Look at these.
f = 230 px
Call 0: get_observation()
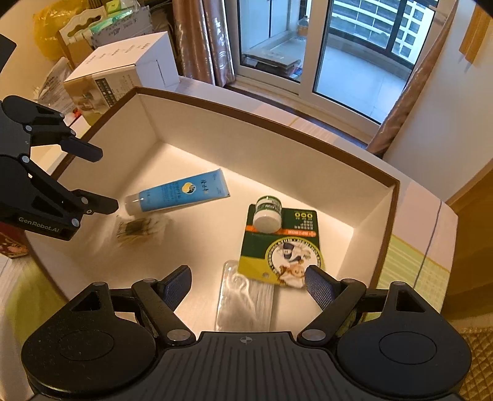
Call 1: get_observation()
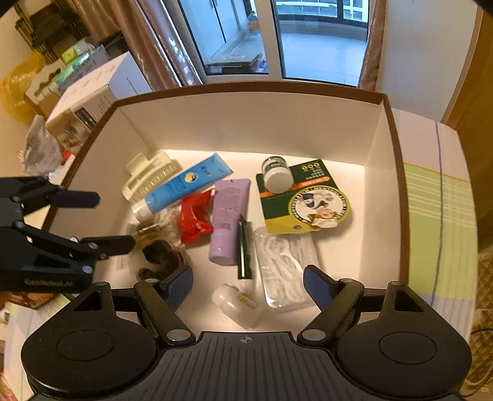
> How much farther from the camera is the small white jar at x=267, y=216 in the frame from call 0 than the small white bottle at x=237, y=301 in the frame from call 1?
3.7 centimetres
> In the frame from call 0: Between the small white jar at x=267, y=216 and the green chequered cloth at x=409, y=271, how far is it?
21.7 centimetres
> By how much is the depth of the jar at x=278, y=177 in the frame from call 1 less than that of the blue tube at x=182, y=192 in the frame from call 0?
5.2 centimetres
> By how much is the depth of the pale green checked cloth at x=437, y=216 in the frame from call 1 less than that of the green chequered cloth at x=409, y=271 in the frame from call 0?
3.4 centimetres
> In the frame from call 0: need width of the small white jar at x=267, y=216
3.0 centimetres
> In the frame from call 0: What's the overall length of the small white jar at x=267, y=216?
4.3 centimetres
